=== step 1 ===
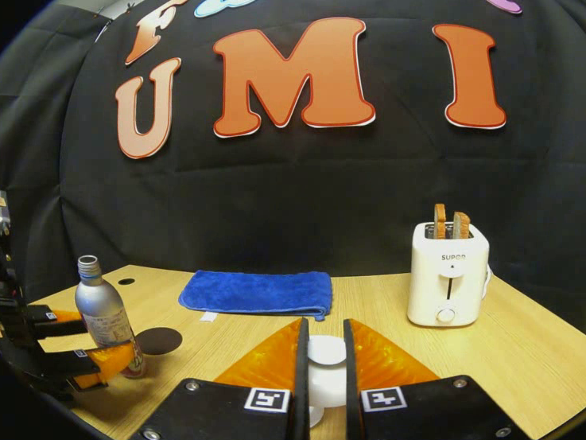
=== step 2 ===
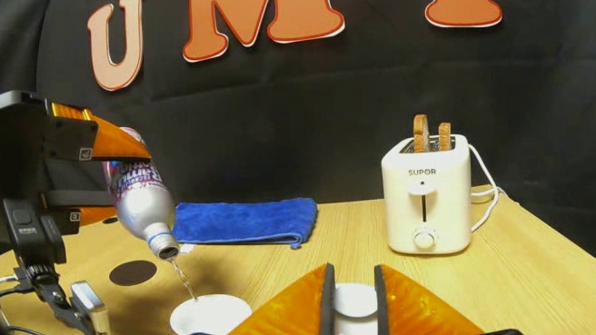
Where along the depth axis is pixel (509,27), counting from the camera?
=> Approx. 37.2cm
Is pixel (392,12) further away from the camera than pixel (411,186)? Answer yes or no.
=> Yes
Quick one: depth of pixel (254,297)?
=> Approx. 33.7cm
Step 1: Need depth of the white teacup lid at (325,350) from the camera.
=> Approx. 11.3cm
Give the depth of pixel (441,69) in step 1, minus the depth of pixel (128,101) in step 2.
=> -28.2cm
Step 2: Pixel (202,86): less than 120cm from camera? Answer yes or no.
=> Yes
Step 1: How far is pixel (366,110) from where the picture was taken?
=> Approx. 45.5cm
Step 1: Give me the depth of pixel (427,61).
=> Approx. 37.8cm
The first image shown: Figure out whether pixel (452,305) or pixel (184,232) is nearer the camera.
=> Pixel (452,305)
